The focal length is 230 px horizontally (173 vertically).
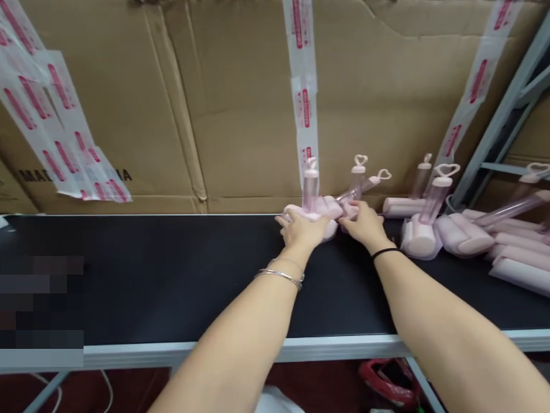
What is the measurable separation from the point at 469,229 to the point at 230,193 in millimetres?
489

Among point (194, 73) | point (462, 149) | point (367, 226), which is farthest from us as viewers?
point (462, 149)

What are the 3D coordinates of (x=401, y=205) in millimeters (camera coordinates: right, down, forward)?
(292, -1, 516)

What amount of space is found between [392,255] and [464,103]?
1.432 feet

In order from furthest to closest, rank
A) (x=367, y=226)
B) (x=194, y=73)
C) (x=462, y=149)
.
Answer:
(x=462, y=149)
(x=194, y=73)
(x=367, y=226)

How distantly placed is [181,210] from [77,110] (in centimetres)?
30.1

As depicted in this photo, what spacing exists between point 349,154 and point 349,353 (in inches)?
18.04

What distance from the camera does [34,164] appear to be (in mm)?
515

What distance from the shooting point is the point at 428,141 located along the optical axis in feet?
1.613

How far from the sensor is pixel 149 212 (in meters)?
0.573

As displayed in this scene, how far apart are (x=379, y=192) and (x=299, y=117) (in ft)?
0.965

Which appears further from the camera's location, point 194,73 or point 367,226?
point 194,73

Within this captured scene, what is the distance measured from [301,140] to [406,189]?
29.0 cm

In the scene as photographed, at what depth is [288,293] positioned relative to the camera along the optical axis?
235mm

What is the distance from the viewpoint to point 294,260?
280 mm

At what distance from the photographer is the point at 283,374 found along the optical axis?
82.9cm

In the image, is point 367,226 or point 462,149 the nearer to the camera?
point 367,226

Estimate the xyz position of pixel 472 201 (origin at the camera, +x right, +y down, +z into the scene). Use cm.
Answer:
(49.0, -1.7, 54.9)

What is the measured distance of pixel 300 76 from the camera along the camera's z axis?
1.432 ft

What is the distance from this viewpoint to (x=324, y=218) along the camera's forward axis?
1.259ft

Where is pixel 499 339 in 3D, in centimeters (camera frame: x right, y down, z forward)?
(18.4, 14.4, 16.7)

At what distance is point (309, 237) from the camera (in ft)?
1.084
